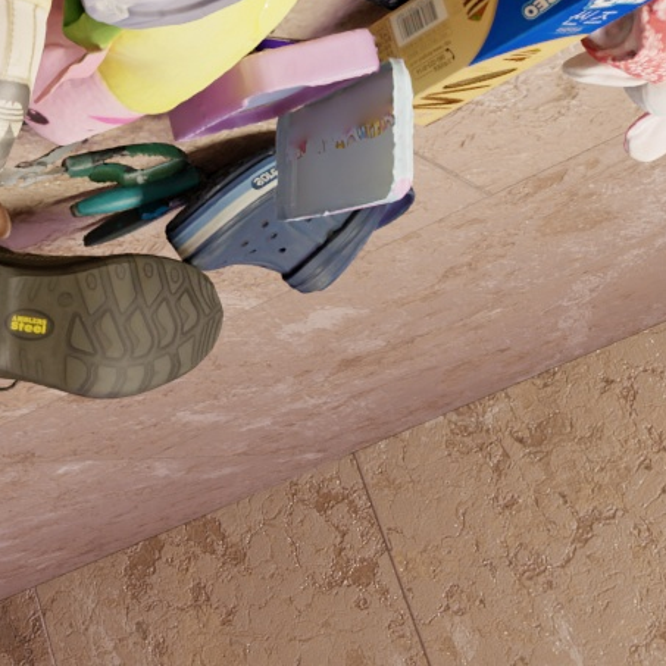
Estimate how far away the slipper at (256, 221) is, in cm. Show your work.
Edges: (166, 237), (413, 196)
True size across the view ≈ 18.5 cm
Apparent size = √((413 − 166)² + (237 − 196)²) = 250 px
Focal length ≈ 1350 px
Depth = focal length × true size / apparent size = 1350 × 18.5 / 250 = 99.9 cm
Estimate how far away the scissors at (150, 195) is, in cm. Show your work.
Edges: (75, 217), (208, 170)
True size across the view ≈ 10.1 cm
Apparent size = √((208 − 75)² + (217 − 170)²) = 141 px
Depth = focal length × true size / apparent size = 1350 × 10.1 / 141 = 96.7 cm
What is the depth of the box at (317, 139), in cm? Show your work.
Edges: (170, 125), (414, 125)
True size across the view ≈ 13.8 cm
Apparent size = 414 − 170 = 244 px
Depth = focal length × true size / apparent size = 1350 × 13.8 / 244 = 76.4 cm
